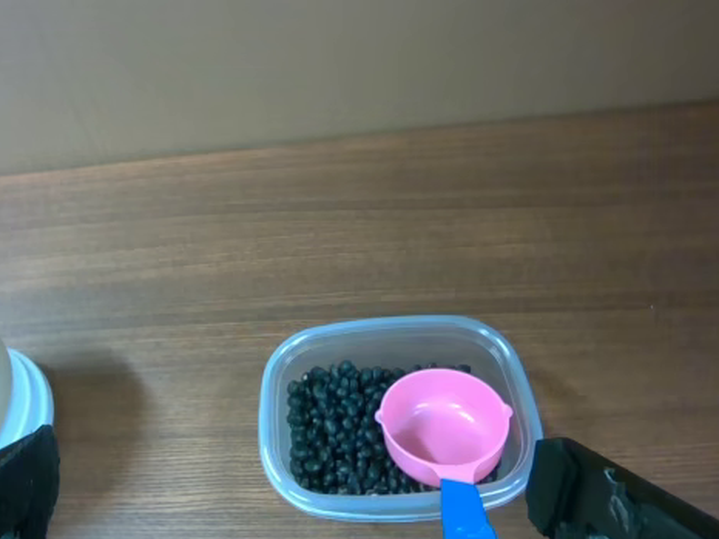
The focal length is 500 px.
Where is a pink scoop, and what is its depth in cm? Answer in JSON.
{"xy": [442, 416], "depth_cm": 32.6}
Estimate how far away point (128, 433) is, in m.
0.38
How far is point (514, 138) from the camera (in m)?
0.54
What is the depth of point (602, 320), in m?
0.40
